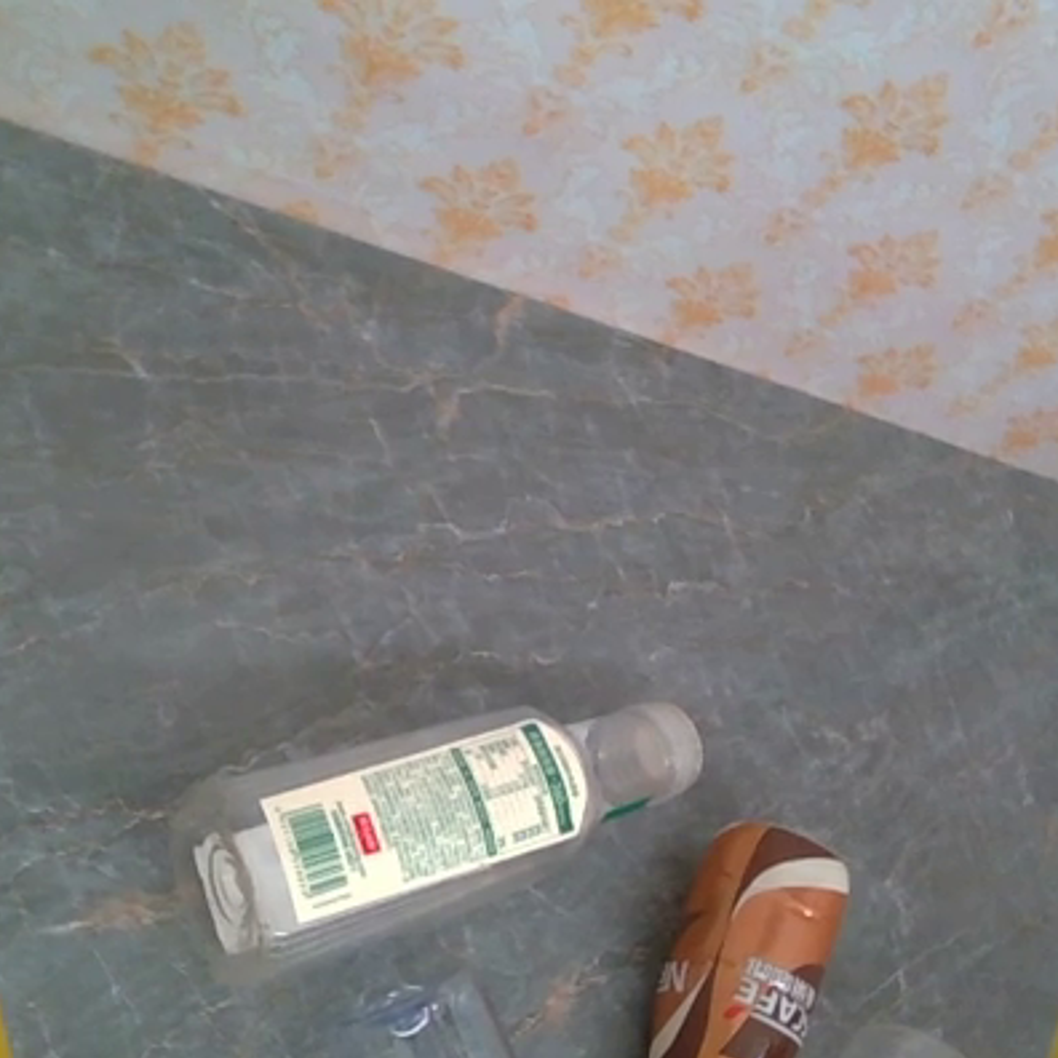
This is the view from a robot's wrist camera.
Input: Taking the brown bottle near (744, 973) as the fixed target, in which direction, right or left, must the white-green bottle near (316, 856) travel within the frame?
Output: Right.
Input: Hey, quick question: would the white-green bottle near (316, 856) be narrow enough for the gripper if the fingers open to 10 centimetres? (Y/N)
Output: Y.
